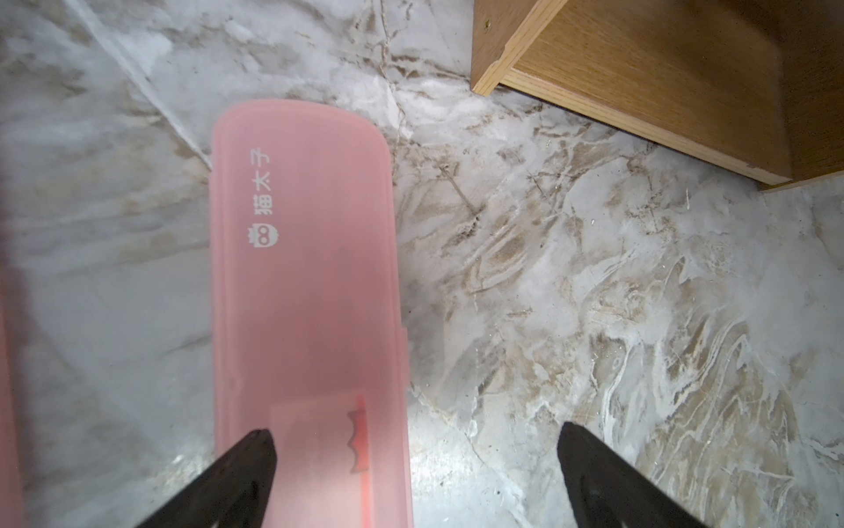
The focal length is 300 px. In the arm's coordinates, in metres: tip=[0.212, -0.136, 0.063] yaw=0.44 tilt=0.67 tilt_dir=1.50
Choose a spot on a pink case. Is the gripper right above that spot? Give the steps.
Pink case: at (312, 378)
Going straight down, the gripper lands at: (386, 406)
Offset right in the image ≈ -0.031 m
Offset up in the image ≈ 0.014 m
Image right, in the arm's axes = (cos(yaw), sin(yaw)) = (cos(0.44), sin(0.44)) = (0.905, 0.426)
Image up, in the arm's axes = (-sin(yaw), cos(yaw)) = (-0.426, 0.905)
Move = offset right × image right + offset up × image up = -0.031 × (0.905, 0.426) + 0.014 × (-0.426, 0.905) = (-0.034, -0.001) m
New position = tip + move = (0.212, -0.136) + (-0.034, -0.001) = (0.178, -0.137) m
Length of the move = √((-0.034)² + (-0.001)²) = 0.034 m
Lined up (within 0.02 m)? 0.034 ≥ 0.02, so no
